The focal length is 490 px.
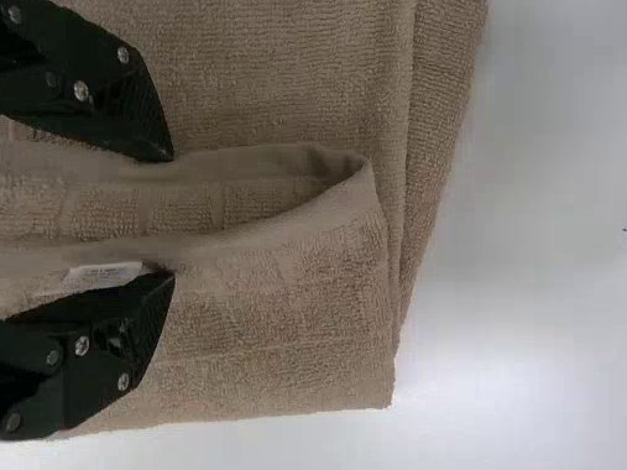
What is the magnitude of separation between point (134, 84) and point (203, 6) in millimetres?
68

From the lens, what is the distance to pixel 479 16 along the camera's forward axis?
226mm

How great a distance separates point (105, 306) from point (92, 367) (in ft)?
0.072

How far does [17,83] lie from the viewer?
0.121 meters

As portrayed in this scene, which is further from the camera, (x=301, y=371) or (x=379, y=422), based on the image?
(x=379, y=422)

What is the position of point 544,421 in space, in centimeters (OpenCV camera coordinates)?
(15.4, 12.4, 31.9)

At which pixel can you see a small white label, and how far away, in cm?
[104, 275], 20.4 cm

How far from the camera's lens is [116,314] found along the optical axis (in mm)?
150

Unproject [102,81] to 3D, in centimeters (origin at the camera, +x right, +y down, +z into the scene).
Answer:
(-6.2, -4.6, 14.5)

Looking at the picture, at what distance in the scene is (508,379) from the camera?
302mm

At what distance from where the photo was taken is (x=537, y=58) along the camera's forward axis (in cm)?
24.5

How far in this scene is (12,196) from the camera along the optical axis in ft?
0.653

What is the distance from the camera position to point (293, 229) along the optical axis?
8.29 inches

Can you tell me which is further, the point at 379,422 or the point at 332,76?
the point at 379,422

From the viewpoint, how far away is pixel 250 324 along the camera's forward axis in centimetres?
23.0

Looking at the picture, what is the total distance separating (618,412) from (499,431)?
0.095 m

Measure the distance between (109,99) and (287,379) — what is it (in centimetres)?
15.1

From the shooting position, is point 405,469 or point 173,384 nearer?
point 173,384
